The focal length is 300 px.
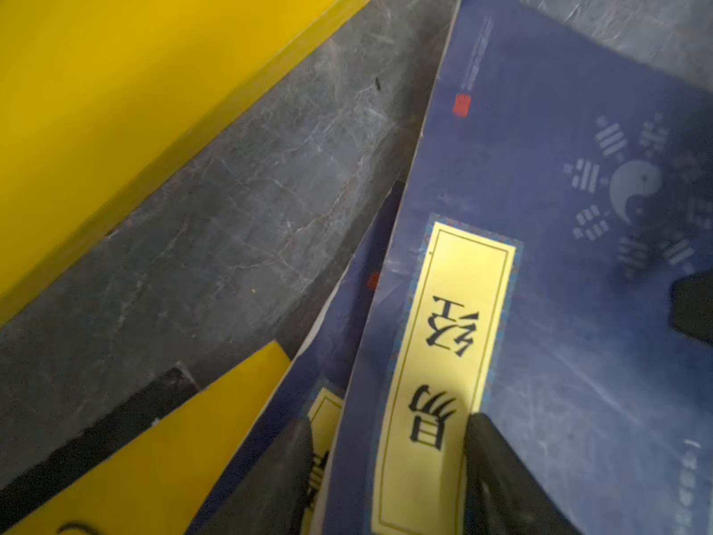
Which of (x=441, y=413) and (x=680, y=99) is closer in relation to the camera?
(x=441, y=413)

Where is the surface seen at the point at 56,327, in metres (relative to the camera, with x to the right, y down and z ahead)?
(-0.135, 0.025, 0.149)

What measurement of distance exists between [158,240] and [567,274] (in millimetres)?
172

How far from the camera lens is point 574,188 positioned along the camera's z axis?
10.6 cm

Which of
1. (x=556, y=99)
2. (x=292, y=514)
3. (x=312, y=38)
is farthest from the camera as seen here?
(x=312, y=38)

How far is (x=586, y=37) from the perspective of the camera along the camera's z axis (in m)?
0.12

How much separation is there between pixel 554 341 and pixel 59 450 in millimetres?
211

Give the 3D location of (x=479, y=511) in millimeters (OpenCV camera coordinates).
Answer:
(26, 47, 61)

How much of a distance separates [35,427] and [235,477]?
117mm

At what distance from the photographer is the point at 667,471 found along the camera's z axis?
9.1cm

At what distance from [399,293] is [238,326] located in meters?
0.08

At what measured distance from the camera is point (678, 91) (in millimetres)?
114

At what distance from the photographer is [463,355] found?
0.313 feet

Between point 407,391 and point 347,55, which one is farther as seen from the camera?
point 347,55

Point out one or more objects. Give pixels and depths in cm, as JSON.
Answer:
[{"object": "yellow book", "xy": [158, 463], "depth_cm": 10.4}, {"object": "top navy book", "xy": [599, 347], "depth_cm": 9.8}]

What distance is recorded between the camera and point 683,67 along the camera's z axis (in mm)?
116

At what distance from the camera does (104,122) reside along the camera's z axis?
0.14 metres

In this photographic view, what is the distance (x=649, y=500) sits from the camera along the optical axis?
0.09 m
